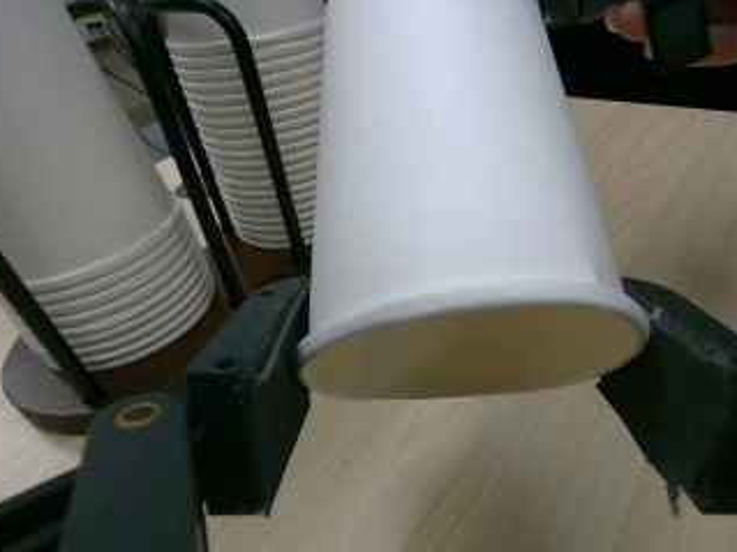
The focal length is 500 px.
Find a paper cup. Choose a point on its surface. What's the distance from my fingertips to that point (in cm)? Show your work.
Where the fingertips would meet: at (460, 308), depth ≈ 11.4 cm
Paper cup: at (470, 303), depth ≈ 6.0 cm
Forward = object depth - fingertip depth = 6.0 - 11.4 = -5.4 cm
Right of the fingertips ≈ -0.3 cm
Down from the fingertips ≈ -0.4 cm
Straight-line distance = √(forward² + right² + down²) = √((-5.4)² + (-0.3)² + (-0.4)²) = 5.4 cm
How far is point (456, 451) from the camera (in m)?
0.166
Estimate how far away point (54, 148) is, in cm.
15.7
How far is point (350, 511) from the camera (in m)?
0.152
